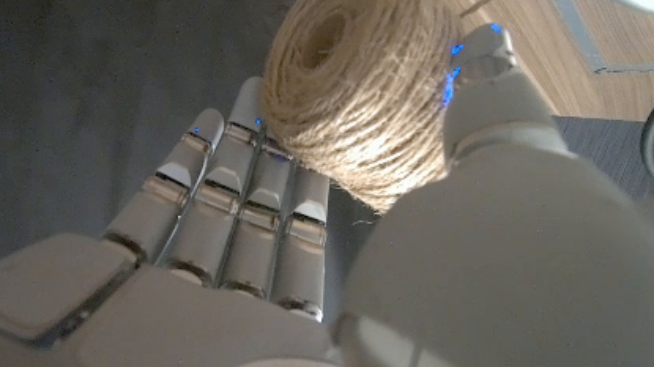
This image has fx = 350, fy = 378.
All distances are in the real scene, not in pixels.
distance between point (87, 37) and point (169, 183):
39 cm
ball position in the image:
(361, 71)
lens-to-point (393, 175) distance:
12 cm
